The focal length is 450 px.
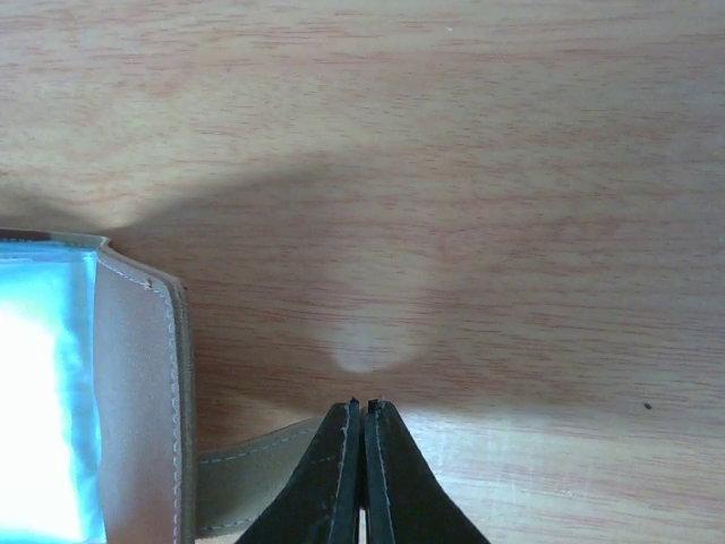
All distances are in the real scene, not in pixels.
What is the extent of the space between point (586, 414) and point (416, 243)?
6.3cm

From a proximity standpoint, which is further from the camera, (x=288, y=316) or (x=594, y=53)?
(x=288, y=316)

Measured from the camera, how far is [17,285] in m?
0.13

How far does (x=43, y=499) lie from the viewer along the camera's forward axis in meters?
0.15

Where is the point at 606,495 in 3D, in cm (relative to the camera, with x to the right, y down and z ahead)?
(6.6, 6.1, 11.7)

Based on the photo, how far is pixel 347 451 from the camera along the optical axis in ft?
0.24

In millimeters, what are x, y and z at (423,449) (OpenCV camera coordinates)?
(18, 51, 126)

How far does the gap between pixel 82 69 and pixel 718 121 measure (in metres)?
0.17

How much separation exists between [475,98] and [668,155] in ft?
0.16

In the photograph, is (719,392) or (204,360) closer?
(719,392)

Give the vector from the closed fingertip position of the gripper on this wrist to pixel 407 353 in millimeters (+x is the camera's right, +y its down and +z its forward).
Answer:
(13, -10, 29)

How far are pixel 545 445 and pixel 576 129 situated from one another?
83 millimetres

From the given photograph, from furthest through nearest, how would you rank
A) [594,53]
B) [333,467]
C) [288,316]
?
[288,316] > [594,53] > [333,467]

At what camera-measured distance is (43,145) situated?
0.14 meters

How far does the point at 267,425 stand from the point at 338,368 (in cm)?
2.9

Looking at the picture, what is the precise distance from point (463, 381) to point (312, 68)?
0.10m

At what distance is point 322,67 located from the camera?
0.12 m

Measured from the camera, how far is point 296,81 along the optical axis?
122mm

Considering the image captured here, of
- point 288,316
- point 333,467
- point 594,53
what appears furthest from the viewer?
point 288,316

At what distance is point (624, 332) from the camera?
112 mm

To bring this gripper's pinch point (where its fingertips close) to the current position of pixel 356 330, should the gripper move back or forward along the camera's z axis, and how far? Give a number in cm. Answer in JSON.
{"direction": "forward", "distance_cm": 3.1}

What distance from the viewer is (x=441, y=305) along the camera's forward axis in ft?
0.40

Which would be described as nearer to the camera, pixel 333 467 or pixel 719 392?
pixel 333 467

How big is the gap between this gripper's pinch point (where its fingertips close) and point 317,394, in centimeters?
3.8

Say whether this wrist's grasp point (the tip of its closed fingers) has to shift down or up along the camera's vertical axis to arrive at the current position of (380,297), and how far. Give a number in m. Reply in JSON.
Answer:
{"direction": "up", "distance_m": 0.026}

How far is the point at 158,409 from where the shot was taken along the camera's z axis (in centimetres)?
10.6

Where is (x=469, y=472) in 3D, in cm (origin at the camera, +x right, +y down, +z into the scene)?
(3.1, 5.7, 12.4)
